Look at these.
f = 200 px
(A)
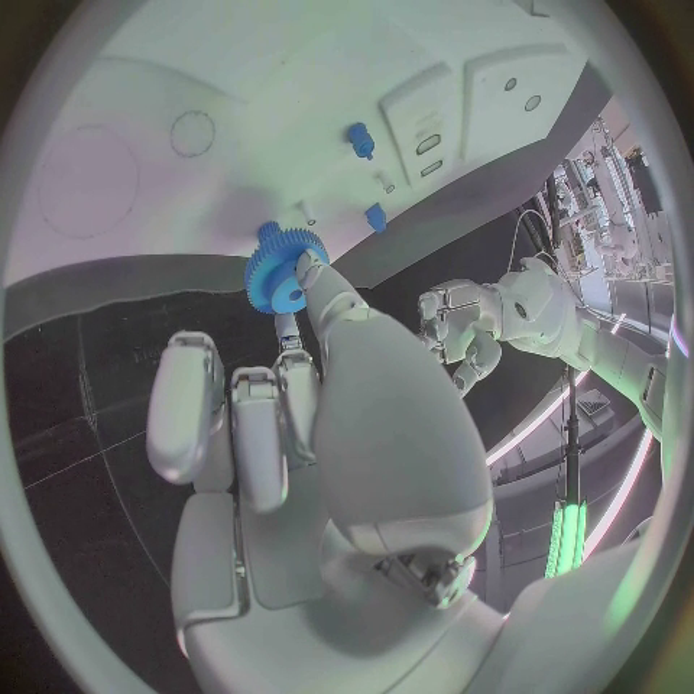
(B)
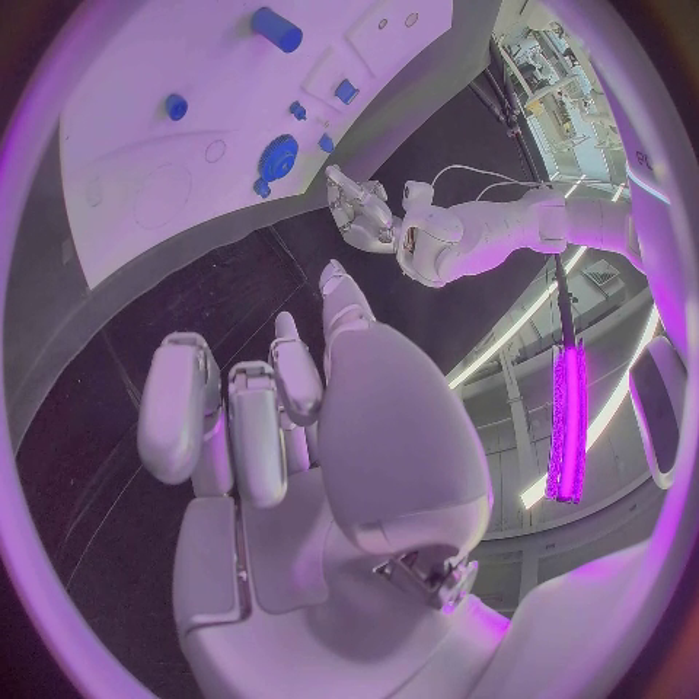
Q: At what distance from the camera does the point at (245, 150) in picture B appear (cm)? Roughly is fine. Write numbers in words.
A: sixteen centimetres
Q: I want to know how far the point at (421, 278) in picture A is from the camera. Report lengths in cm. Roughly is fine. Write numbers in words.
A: sixty-five centimetres
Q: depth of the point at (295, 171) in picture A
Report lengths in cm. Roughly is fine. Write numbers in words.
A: twelve centimetres
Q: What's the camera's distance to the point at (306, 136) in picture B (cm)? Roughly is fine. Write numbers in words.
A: twenty-two centimetres
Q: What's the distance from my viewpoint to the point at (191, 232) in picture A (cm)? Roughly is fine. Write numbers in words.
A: eleven centimetres
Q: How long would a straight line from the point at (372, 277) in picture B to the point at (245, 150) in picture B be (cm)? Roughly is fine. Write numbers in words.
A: ninety-four centimetres
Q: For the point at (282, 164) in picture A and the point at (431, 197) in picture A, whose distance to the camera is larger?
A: the point at (431, 197) in picture A
